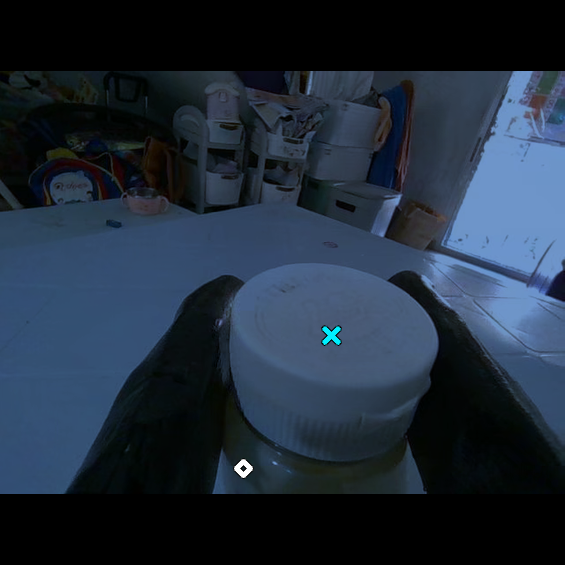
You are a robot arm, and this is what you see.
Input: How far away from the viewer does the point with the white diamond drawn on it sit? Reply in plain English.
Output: 6.6 cm from the camera.
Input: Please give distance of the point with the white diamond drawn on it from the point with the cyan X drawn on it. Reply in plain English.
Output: It's about 3.0 cm.
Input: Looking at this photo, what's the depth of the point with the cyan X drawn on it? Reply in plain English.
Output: 6.2 cm.
